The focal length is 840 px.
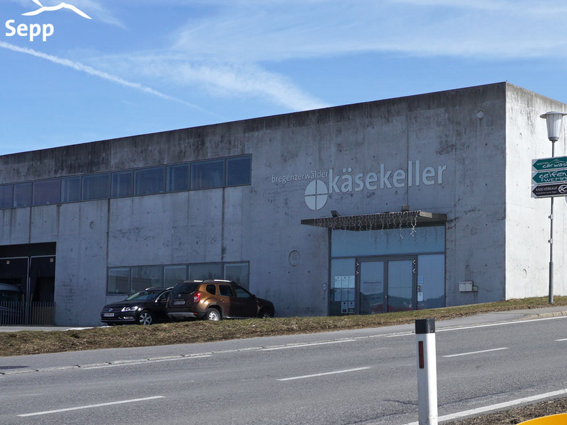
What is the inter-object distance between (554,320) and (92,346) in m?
11.5

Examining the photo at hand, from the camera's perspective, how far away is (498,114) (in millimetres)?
29104

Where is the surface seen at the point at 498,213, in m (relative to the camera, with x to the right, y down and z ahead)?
(7.36, 0.02, 28.54)

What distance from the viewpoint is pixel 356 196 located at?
31851mm

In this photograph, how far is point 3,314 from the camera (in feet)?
132

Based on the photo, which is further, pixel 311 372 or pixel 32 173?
pixel 32 173

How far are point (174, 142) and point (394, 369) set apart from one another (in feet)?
86.2

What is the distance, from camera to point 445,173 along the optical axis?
30.0 meters

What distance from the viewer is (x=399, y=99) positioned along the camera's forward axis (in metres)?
31.2

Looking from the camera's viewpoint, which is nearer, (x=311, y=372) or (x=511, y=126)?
(x=311, y=372)

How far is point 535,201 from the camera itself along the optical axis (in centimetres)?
3011

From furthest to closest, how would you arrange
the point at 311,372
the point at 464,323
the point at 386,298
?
the point at 386,298, the point at 464,323, the point at 311,372

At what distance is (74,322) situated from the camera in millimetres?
39500

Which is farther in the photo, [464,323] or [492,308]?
[492,308]

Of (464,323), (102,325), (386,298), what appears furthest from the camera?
(102,325)

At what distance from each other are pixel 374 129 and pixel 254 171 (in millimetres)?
5695

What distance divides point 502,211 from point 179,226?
14629mm

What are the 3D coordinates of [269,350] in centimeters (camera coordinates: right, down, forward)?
(-29, 275, 1675)

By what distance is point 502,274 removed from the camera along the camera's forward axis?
28.1m

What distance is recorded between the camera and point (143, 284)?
3734 centimetres

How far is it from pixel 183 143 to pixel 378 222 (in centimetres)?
1135

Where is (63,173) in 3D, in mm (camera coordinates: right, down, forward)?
(-10812, -1933, 41231)

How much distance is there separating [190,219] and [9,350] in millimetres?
19084
